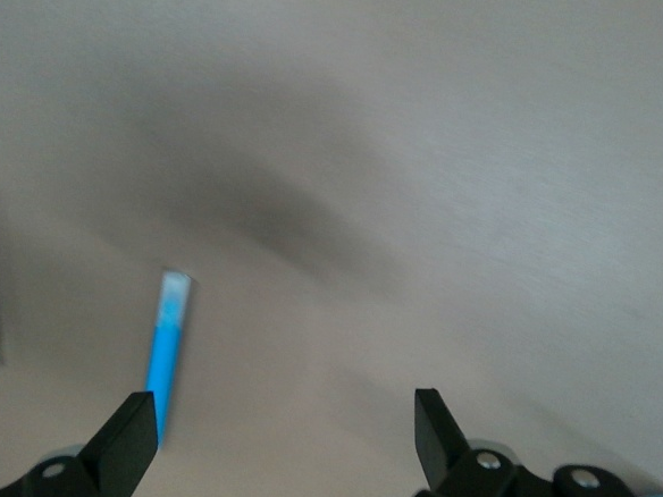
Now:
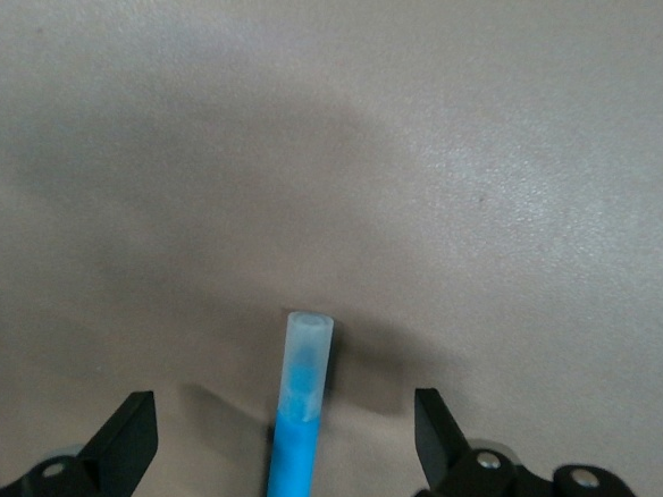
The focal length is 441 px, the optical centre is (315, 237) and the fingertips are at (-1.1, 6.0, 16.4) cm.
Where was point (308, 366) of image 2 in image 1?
[170, 300]
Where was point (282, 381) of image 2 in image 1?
[159, 307]
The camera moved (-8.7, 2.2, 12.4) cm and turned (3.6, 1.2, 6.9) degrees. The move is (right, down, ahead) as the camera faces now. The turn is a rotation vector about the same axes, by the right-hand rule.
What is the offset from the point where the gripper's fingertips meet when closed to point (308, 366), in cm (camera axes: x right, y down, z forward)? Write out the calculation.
Match in image 1: (170, 300)
Lens distortion: small
Corrected for the turn = (170, 300) rotated by (-3.6, -1.2, -6.9) degrees = (168, 347)
Disparity in x = 168 - 308 = -140 px
Pixels from centre = 168 - 315 = -147 px
Depth = (focal length * move right - pixels from centre * move ahead) / disparity = (441 * (-8.7) - (-147) * 12.4) / (-140) = (-3836.7 - (-1822.8)) / (-140) = -2013.9 / (-140) = 14.4 cm
Right of the camera = (x - centre x) * depth / focal length = (308 - 315) * 14.4 / 441 = -0.2 cm
Down from the camera = (y - centre y) * depth / focal length = (366 - 237) * 14.4 / 441 = 4.2 cm
From the fingertips = (right, down, depth) - fingertips = (-0.2, 4.2, 14.4) - (-1.1, 6.0, 16.4) = (0.9, -1.8, -2.0) cm
Between the fingers? no
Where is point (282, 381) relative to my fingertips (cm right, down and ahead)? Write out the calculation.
Match in image 1: (159, 307)
Lens distortion: small
Corrected for the turn = (159, 307) rotated by (-3.6, -1.2, -6.9) degrees = (158, 356)
Disparity in x = 158 - 282 = -124 px
Pixels from centre = 158 - 315 = -157 px
Depth = (focal length * move right - pixels from centre * move ahead) / disparity = (441 * (-8.7) - (-157) * 12.4) / (-124) = (-3836.7 - (-1946.8)) / (-124) = -1889.9 / (-124) = 15.2 cm
Right of the camera = (x - centre x) * depth / focal length = (282 - 315) * 15.2 / 441 = -1.1 cm
Down from the camera = (y - centre y) * depth / focal length = (381 - 237) * 15.2 / 441 = 5.0 cm
From the fingertips = (right, down, depth) - fingertips = (-1.1, 5.0, 15.2) - (-1.1, 6.0, 16.4) = (0.0, -1.0, -1.2) cm
Between the fingers? maybe
